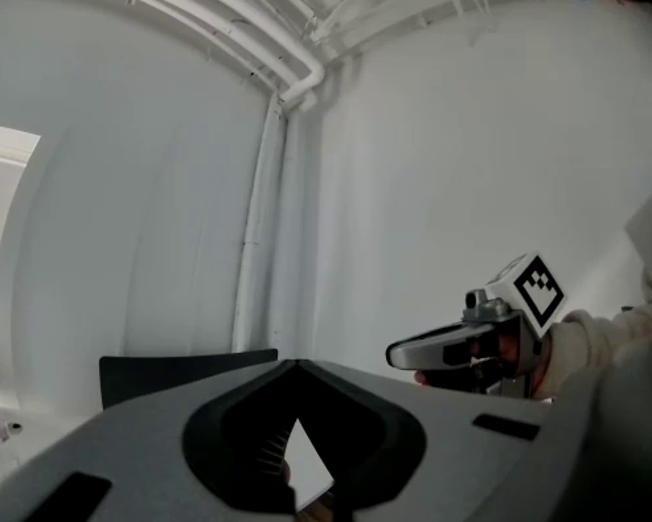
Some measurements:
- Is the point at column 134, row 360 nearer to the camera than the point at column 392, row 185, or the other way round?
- Going with the point at column 134, row 360.
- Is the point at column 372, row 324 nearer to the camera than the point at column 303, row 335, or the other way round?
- Going with the point at column 372, row 324.
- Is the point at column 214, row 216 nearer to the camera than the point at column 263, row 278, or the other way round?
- Going with the point at column 214, row 216.
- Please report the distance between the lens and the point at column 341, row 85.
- The depth is 154.7 cm.
